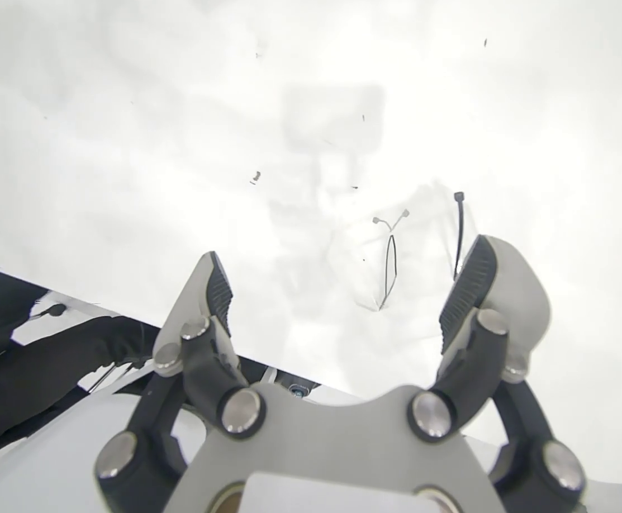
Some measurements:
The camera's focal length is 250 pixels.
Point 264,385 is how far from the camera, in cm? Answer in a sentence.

From where the picture was taken, point 264,385 is about 6.8 centimeters away.

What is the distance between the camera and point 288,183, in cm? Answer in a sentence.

The estimated depth of point 288,183 from the camera is 19.1 centimeters.

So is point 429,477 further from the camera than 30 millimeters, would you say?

yes

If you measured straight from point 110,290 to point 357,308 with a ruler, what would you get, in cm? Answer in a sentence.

Going straight from point 110,290 to point 357,308 covers 26.2 centimeters.

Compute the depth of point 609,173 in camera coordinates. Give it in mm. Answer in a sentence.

Point 609,173 is at a depth of 137 millimeters.

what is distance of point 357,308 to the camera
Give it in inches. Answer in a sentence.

The camera is separated from point 357,308 by 9.2 inches.

